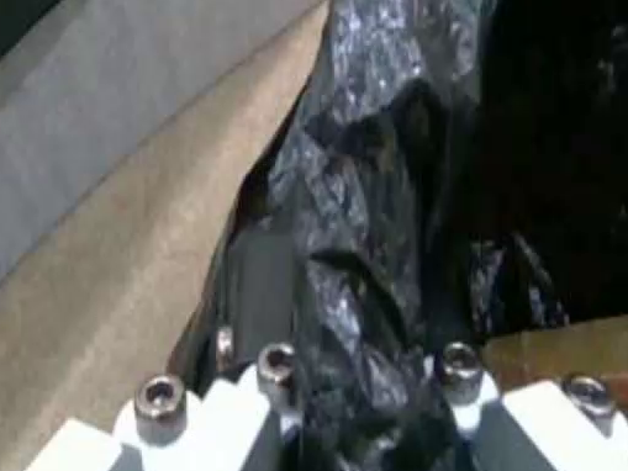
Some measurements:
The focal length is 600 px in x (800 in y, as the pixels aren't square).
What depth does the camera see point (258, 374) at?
9.2 centimetres

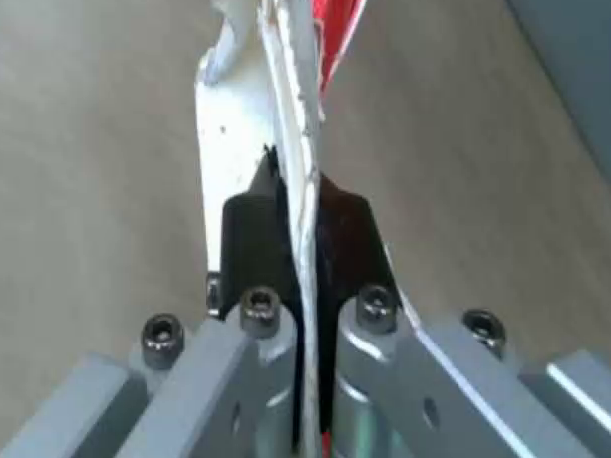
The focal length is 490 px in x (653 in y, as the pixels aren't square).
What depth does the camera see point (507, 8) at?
30.3 centimetres

